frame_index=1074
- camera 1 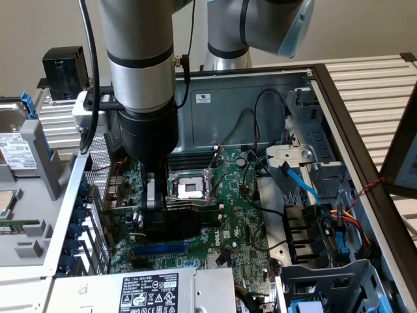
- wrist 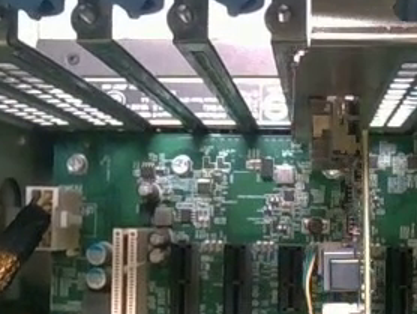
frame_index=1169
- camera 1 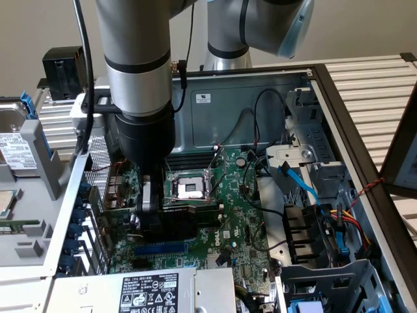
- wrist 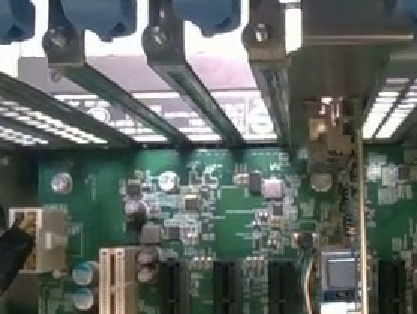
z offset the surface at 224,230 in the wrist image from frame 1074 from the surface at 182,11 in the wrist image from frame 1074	10.3 centimetres
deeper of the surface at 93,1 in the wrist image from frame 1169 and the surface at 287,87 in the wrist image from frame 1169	the surface at 287,87 in the wrist image from frame 1169
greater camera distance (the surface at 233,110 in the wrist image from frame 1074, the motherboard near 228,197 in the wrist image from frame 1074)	the motherboard near 228,197 in the wrist image from frame 1074
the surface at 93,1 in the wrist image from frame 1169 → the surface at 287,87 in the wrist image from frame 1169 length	4.9 centimetres
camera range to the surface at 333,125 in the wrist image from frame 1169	17.9 centimetres
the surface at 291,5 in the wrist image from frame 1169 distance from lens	11.8 centimetres
